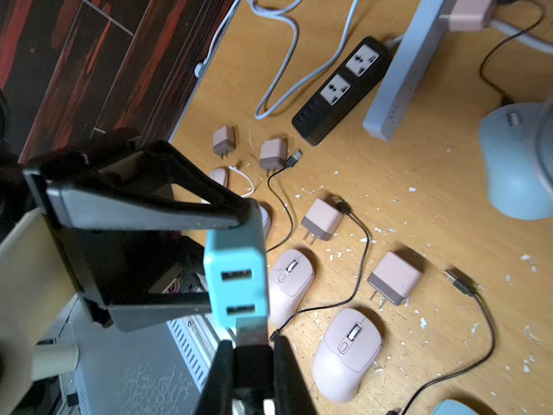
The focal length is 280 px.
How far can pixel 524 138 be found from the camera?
291 millimetres

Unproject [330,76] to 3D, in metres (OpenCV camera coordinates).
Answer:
(0.079, -0.186, 0.428)

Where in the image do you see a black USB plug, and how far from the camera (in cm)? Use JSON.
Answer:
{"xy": [250, 365], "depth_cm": 8.3}

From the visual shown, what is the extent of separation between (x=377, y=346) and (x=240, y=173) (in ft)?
1.11

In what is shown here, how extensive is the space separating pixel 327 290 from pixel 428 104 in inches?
10.28

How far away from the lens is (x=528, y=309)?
0.970 feet

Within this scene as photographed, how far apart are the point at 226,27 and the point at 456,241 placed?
64.7 cm

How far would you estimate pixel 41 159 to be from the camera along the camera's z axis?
0.423 feet

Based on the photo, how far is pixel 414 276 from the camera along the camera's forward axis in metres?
0.33

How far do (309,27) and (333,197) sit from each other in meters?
0.31

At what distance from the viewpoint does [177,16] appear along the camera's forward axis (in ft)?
2.11

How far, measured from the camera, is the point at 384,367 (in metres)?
0.35

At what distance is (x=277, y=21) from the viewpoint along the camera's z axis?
562 mm

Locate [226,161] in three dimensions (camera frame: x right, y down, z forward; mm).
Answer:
(-105, -89, 565)

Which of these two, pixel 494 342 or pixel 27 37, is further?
pixel 27 37

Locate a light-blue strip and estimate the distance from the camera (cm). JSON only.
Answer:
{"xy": [415, 46], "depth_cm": 35.1}

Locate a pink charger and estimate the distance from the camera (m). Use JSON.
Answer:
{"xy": [473, 8], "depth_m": 0.325}

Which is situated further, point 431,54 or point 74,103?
point 74,103

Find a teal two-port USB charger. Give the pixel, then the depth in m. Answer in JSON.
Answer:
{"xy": [235, 267], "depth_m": 0.114}

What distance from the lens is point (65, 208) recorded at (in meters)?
0.12

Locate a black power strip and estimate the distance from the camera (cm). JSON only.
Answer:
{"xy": [342, 90], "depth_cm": 41.4}

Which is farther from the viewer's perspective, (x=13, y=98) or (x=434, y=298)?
(x=13, y=98)
